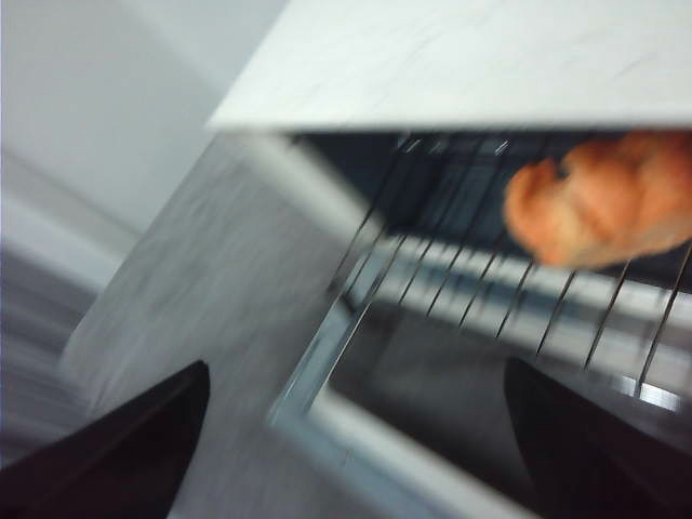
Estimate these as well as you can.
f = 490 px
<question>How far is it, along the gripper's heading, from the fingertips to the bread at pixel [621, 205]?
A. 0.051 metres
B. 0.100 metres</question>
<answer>B</answer>
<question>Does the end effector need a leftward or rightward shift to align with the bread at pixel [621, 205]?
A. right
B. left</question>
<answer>A</answer>
